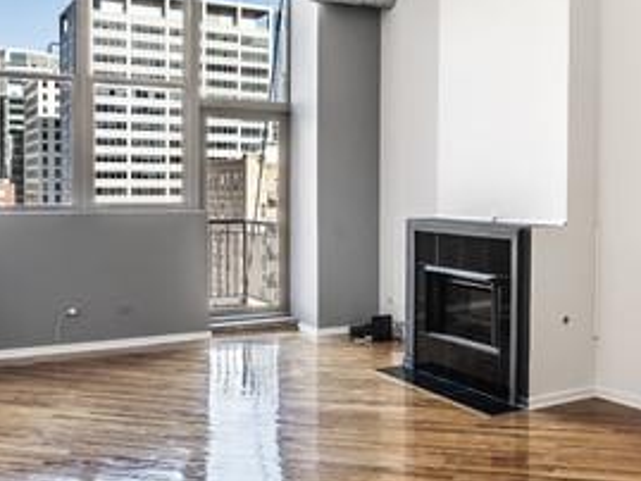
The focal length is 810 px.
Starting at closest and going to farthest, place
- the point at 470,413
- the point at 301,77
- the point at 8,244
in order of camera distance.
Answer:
the point at 470,413 → the point at 8,244 → the point at 301,77

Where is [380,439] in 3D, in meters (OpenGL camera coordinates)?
(0.34, -1.10, -4.48)

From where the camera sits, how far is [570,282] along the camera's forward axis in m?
5.18

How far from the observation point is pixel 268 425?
4810 millimetres

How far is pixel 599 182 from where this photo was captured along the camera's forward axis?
5.22 metres

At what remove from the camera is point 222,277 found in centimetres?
818

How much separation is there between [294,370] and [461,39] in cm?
284

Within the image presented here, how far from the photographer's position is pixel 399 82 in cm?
755

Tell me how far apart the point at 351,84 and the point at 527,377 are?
3.67m

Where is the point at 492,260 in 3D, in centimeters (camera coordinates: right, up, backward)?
(116, -13, -529)

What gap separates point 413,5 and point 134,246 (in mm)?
3269

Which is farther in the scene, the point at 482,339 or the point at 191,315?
the point at 191,315

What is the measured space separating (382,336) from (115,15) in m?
3.65

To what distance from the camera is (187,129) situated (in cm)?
743

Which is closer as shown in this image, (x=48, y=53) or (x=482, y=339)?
(x=482, y=339)

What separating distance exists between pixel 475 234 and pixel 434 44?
236 cm

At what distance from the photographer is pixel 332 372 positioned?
20.2ft

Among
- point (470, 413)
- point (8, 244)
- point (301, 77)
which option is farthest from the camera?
point (301, 77)

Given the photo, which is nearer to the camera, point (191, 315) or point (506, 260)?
point (506, 260)

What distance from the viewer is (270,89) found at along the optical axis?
26.2 feet

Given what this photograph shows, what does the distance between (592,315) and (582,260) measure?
1.28ft

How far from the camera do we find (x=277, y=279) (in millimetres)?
8222

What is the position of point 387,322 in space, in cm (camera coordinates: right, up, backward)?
(64, -76, -749)
